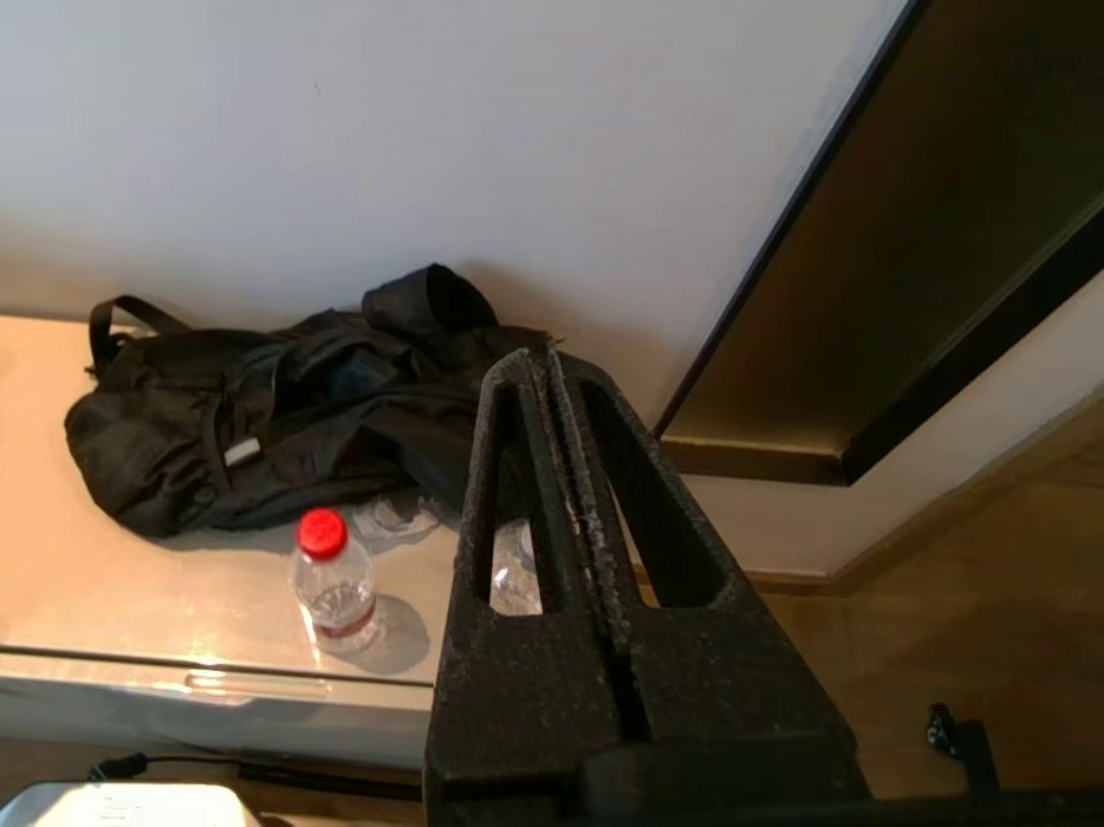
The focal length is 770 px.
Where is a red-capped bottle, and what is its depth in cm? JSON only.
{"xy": [331, 559], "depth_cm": 52.1}
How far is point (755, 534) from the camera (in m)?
1.486
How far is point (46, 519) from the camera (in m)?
0.752
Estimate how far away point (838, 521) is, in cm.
143.3
